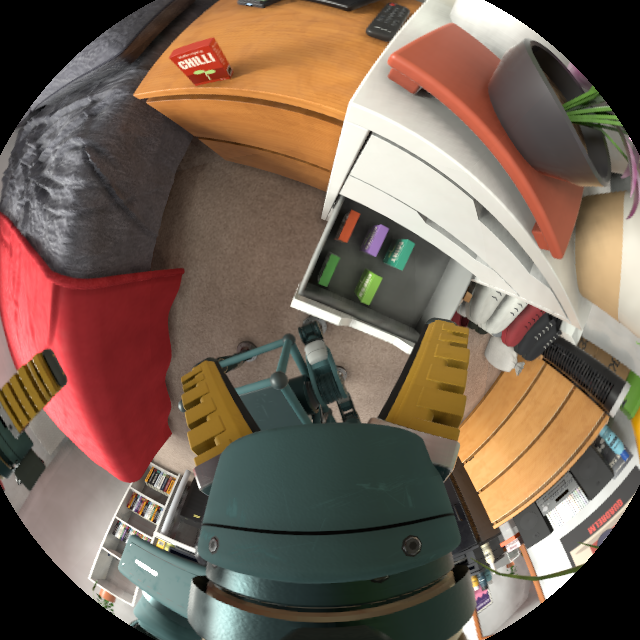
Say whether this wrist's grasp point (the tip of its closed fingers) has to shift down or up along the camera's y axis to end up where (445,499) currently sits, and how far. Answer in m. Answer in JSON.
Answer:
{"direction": "down", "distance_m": 0.017}

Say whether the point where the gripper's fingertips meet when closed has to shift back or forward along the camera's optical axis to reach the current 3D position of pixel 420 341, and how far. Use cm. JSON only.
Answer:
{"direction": "back", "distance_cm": 2.5}

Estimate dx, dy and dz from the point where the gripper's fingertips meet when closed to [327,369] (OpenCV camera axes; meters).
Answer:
(0.018, 0.099, 0.411)

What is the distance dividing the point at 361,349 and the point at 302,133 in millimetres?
813

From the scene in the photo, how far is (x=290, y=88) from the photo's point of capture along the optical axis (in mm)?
164

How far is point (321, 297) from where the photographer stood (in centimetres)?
40.3

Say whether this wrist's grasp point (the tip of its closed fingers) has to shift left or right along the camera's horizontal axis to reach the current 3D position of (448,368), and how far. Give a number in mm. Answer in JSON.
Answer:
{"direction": "right", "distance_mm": 46}

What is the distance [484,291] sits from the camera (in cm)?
45.2

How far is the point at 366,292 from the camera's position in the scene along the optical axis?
1.326ft

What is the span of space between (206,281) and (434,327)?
0.89m

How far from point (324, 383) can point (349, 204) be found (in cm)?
39.9

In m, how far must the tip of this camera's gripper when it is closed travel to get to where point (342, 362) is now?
0.85

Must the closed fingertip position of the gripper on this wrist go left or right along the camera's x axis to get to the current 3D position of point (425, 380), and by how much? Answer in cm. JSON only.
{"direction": "right", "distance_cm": 3.6}

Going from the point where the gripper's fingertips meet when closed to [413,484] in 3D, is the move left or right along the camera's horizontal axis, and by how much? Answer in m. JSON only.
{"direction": "right", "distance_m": 0.017}

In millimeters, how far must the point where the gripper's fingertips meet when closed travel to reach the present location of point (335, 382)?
381

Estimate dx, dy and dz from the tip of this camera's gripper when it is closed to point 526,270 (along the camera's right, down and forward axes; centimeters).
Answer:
(22.0, -7.6, 3.7)

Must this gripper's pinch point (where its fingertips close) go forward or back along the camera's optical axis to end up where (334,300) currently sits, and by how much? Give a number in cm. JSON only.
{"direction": "forward", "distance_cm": 30.9}

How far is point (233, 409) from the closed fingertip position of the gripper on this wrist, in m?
0.06

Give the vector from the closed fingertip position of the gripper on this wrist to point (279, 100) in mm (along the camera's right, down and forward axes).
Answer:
(-56, -321, 66)

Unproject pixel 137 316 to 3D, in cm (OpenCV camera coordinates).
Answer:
(-60.6, -1.2, 54.1)
